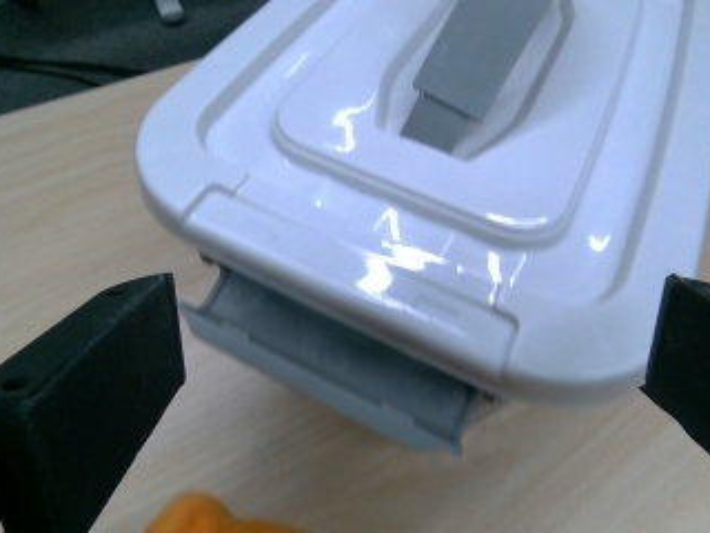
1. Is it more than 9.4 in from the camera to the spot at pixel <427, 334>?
no
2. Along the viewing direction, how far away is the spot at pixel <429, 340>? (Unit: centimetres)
11.7
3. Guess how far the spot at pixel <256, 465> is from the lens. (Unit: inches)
8.9
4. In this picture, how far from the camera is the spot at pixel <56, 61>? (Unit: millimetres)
1411
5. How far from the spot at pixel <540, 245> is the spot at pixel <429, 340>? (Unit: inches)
1.7
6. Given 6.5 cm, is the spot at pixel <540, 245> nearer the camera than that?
no
